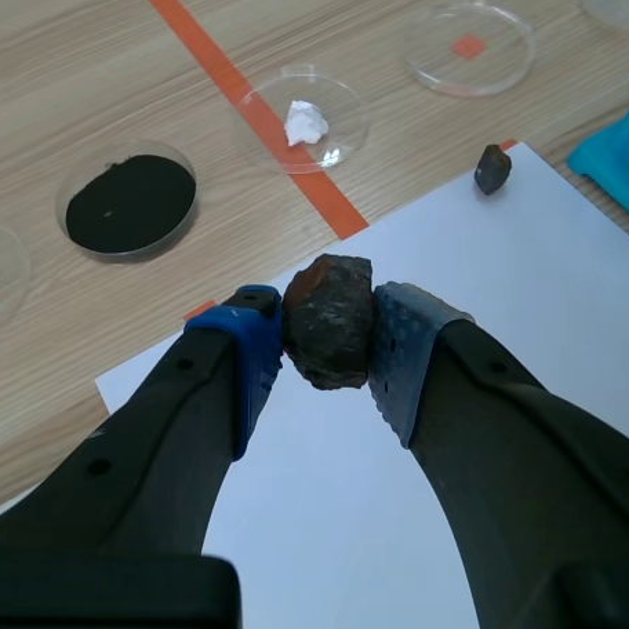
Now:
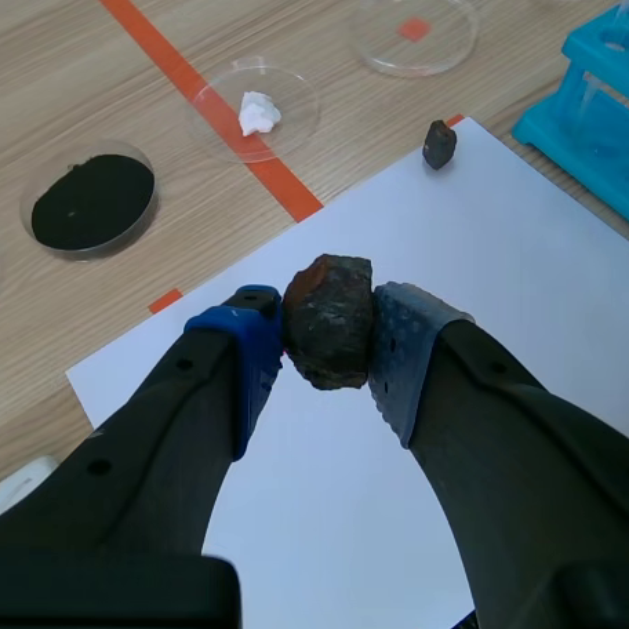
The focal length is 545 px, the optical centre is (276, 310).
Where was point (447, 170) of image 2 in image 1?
[499, 196]
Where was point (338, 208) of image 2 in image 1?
[384, 228]
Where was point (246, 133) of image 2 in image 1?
[291, 142]
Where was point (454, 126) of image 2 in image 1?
[508, 151]
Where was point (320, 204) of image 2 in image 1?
[366, 223]
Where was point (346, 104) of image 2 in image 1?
[396, 119]
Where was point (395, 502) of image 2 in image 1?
[434, 543]
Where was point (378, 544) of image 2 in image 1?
[415, 585]
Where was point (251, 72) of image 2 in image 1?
[300, 80]
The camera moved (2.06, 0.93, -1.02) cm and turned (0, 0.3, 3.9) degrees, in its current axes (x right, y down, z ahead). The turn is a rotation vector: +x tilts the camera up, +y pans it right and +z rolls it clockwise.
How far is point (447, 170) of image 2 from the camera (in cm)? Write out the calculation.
In image 1: (499, 196)
Lens distortion: small
With the camera's turn undone = (499, 196) rotated by (0, -0.3, -3.9) degrees = (487, 181)
Shift in x = 487 - 447 = 40 px
Pixels from centre = 487 - 276 = 211 px
Depth = (focal length · move right - pixels from centre · move ahead) / shift = (545 · 2.06 - 211 · (-1.02)) / 40 = (1122.7 - (-215.22)) / 40 = 1337.92 / 40 = 33.4 cm
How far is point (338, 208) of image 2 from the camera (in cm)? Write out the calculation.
In image 1: (384, 228)
Lens distortion: small
With the camera's turn undone = (384, 228) rotated by (0, -0.3, -3.9) degrees = (375, 221)
Shift in x = 375 - 338 = 37 px
Pixels from centre = 375 - 276 = 99 px
Depth = (focal length · move right - pixels from centre · move ahead) / shift = (545 · 2.06 - 99 · (-1.02)) / 37 = (1122.7 - (-100.98)) / 37 = 1223.68 / 37 = 33.1 cm
